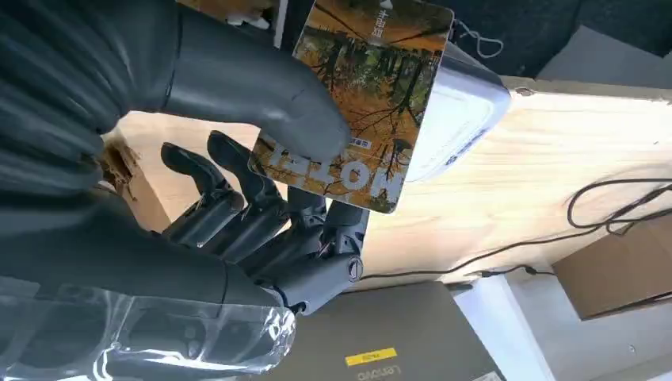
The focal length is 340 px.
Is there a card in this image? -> yes
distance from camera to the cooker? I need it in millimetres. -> no cooker in view
